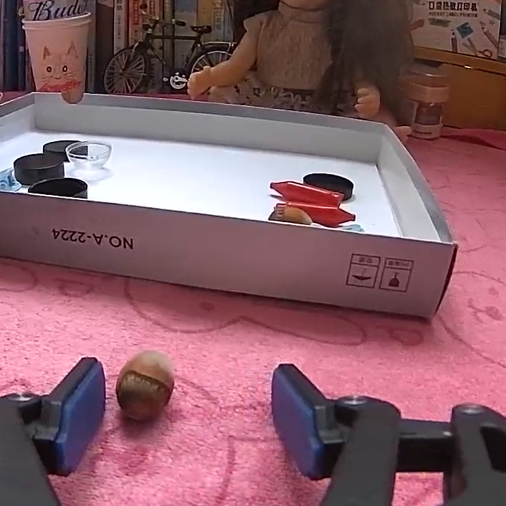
Which one's further back, the white box at (236, 256) or the brown nut at (145, 383)? Answer in a sentence.
Answer: The more distant is the white box.
Does the brown nut at (145, 383) fit in 3 cm of space side to side?
Answer: yes
